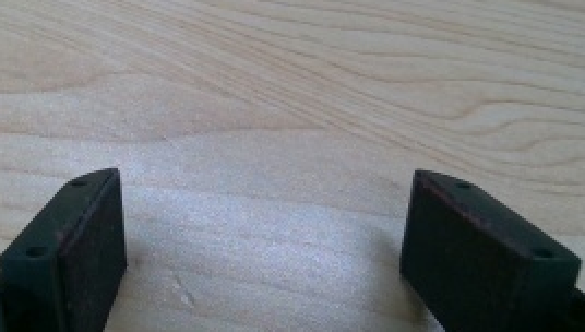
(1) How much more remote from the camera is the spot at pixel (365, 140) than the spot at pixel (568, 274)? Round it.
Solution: 6 cm.
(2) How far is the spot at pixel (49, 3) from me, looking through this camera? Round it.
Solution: 14 cm.
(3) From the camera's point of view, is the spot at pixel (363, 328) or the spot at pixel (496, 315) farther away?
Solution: The spot at pixel (363, 328).
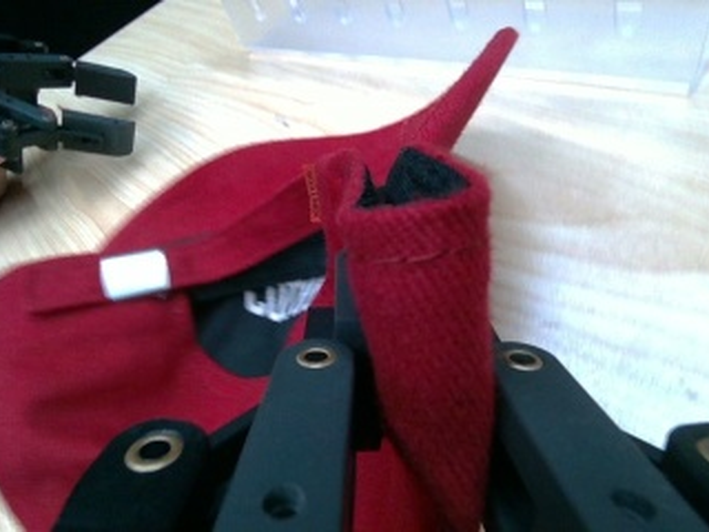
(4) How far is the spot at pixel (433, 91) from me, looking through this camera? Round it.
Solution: 26 cm.
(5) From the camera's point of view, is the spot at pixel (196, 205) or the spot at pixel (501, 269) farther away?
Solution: The spot at pixel (196, 205).
